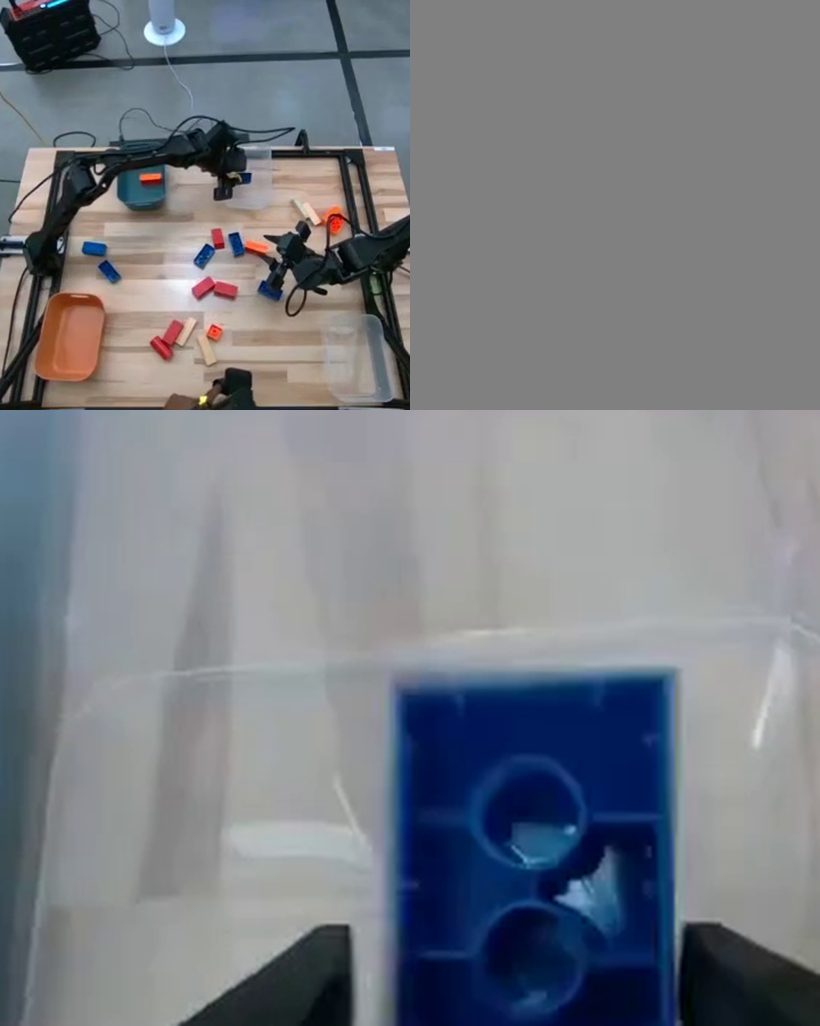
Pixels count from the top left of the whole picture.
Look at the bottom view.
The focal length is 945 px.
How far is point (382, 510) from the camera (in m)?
0.217
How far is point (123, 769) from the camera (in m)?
0.204
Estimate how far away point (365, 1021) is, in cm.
18.1
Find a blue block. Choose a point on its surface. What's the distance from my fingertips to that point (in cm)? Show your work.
Where the fingertips would meet: at (513, 973), depth ≈ 11.0 cm
Blue block: at (536, 893), depth ≈ 11.1 cm
Forward = object depth - fingertip depth = 11.1 - 11.0 = 0.1 cm
Right of the fingertips ≈ 0.3 cm
Down from the fingertips ≈ -0.9 cm
Straight-line distance = sqrt(forward^2 + right^2 + down^2) = sqrt(0.1^2 + 0.3^2 + (-0.9)^2) = 1.0 cm
